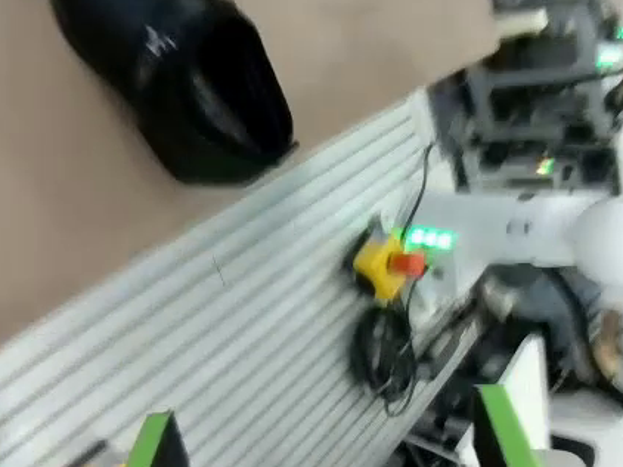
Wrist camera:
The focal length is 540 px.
does the yellow stop button near (x=384, y=259) exceed 200 centimeters in distance from the camera
Answer: No
distance the yellow stop button near (x=384, y=259) and pixel (x=191, y=260)
Answer in centimeters. Leave out the unit.
Answer: 29.1
How much depth separates the shoe near (x=163, y=43) from pixel (x=408, y=296) in centimeters? Leave out the unit.
Answer: 55.3
In this image, is the grey slatted panel near (x=213, y=340) over 100 centimeters away from the camera?
Answer: No
What's the distance between the grey slatted panel near (x=213, y=340) and the shoe near (x=163, y=43) in centimeters? Leave out the unit.
Answer: 38.7
